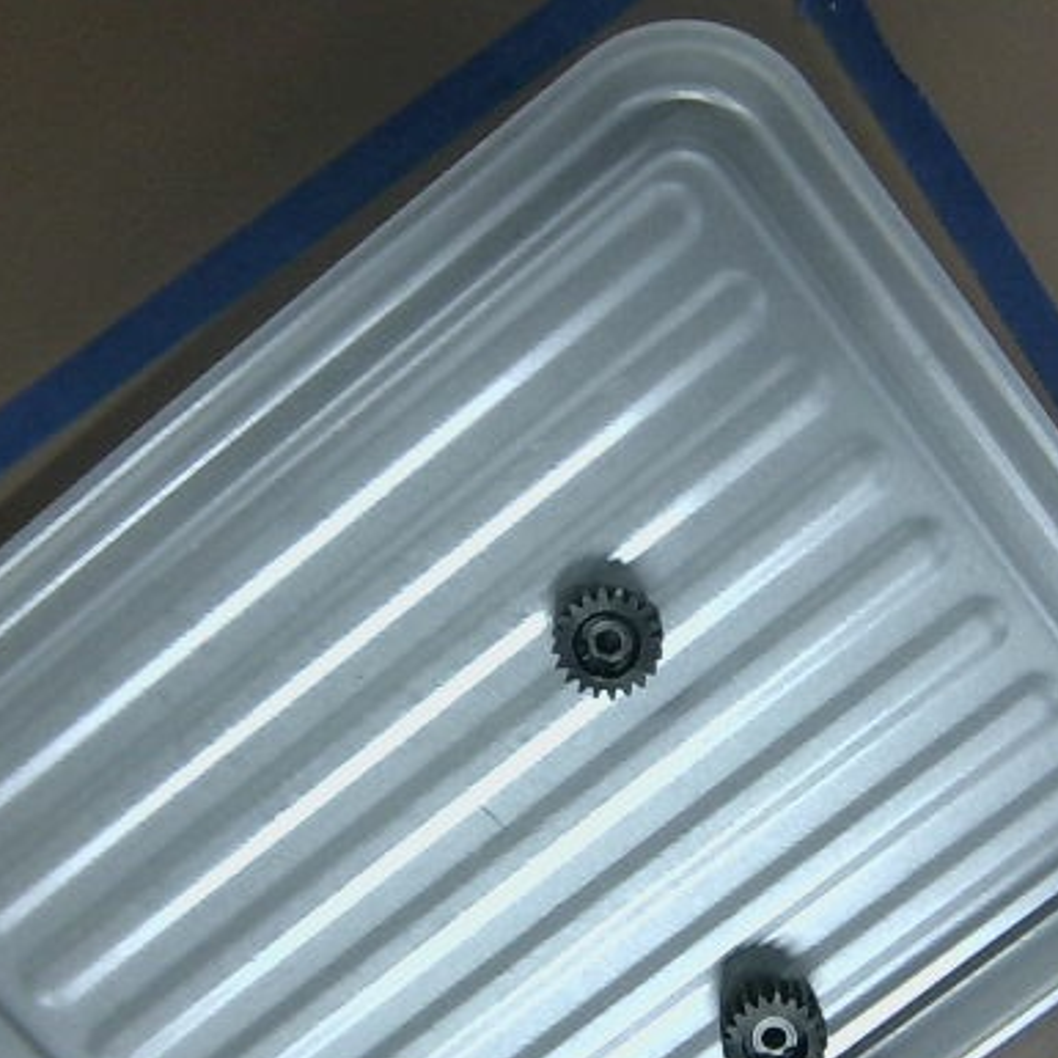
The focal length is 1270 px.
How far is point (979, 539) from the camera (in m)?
0.249
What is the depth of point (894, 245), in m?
0.231
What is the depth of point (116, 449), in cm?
24.3
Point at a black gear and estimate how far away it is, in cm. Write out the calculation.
Location: (608, 627)
Endpoints: (553, 641), (660, 641)
Apparent span = 660 − 553 = 107 px
Real span ≈ 2.0 cm
Depth = focal length × real span / apparent span = 1270 × 2.0 / 107 = 23.7 cm
